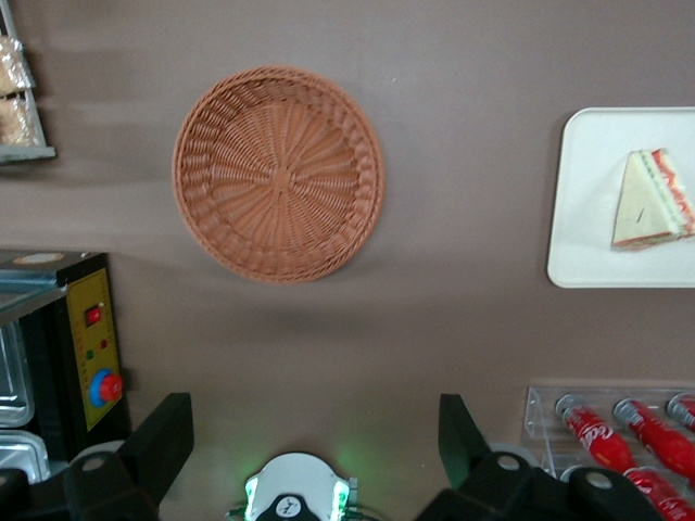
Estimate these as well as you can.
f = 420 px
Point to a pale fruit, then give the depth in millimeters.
Not in this picture
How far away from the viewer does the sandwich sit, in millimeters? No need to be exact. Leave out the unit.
567
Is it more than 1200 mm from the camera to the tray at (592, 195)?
No
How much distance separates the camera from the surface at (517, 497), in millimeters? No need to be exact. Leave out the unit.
92
